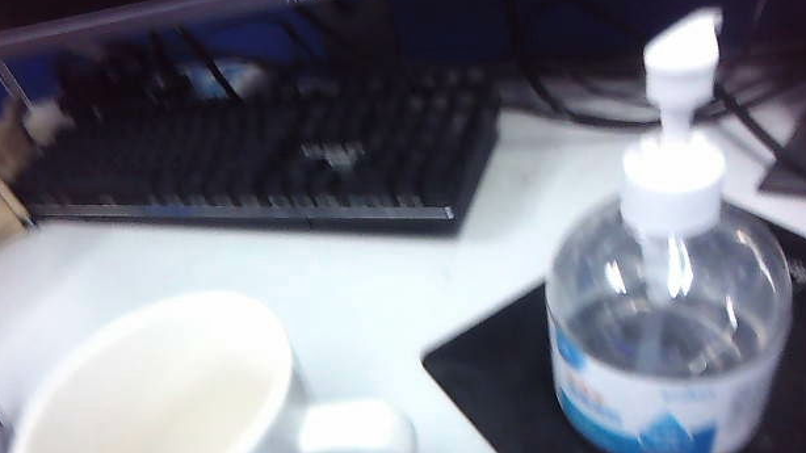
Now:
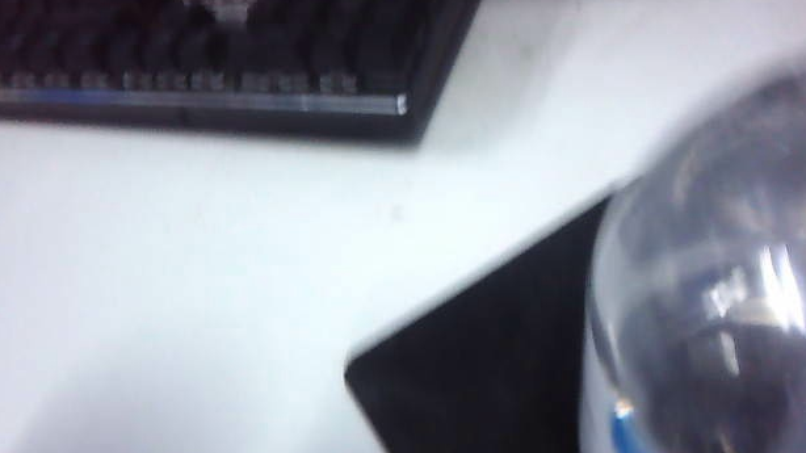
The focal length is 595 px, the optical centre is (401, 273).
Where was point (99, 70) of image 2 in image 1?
[255, 195]
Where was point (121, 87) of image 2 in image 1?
[270, 206]
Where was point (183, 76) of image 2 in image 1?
[310, 199]
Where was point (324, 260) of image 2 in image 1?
[405, 304]
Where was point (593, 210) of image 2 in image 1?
hidden
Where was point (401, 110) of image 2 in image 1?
[449, 216]
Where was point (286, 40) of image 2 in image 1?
[379, 177]
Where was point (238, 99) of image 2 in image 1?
[347, 212]
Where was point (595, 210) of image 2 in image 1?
hidden
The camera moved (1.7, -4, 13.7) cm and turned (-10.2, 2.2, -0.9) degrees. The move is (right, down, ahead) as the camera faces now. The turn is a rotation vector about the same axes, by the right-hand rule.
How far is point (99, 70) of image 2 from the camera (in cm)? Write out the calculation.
In image 1: (255, 195)
Lens distortion: small
Without the rotation = (255, 195) rotated by (10.2, -2.2, 0.9) degrees = (226, 79)
Parallax in x = 226 - 99 = 127 px
Pixels from centre = 226 - 401 = -175 px
Depth = (focal length × move right - pixels from centre × move ahead) / parallax = (595 × 1.7 - (-175) × 13.7) / 127 = (1011.5 - (-2397.5)) / 127 = 3409 / 127 = 26.8 cm
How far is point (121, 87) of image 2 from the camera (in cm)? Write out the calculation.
In image 1: (270, 206)
Lens distortion: small
Without the rotation = (270, 206) rotated by (10.2, -2.2, 0.9) degrees = (242, 92)
Parallax in x = 242 - 121 = 121 px
Pixels from centre = 242 - 401 = -159 px
Depth = (focal length × move right - pixels from centre × move ahead) / parallax = (595 × 1.7 - (-159) × 13.7) / 121 = (1011.5 - (-2178.3)) / 121 = 3189.8 / 121 = 26.4 cm
